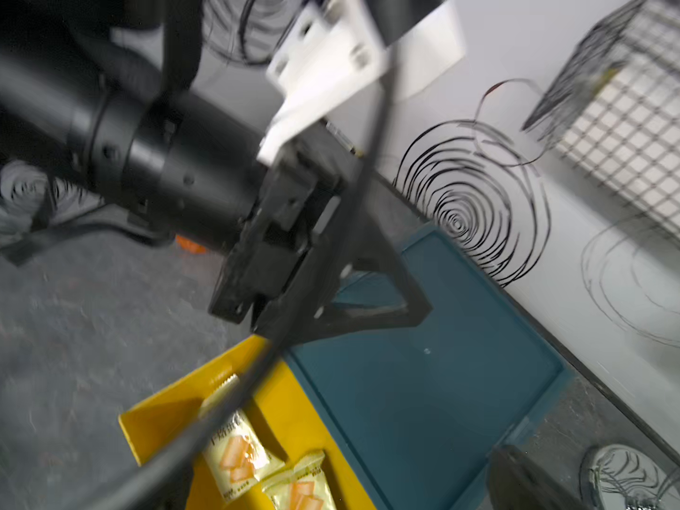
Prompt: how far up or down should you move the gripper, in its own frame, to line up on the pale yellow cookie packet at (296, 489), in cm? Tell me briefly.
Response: Around 15.9 centimeters down, I think.

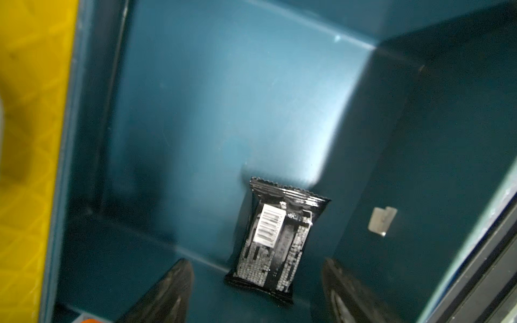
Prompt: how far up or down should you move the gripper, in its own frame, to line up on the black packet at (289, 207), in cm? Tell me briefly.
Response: Around 0.7 centimeters up, I think.

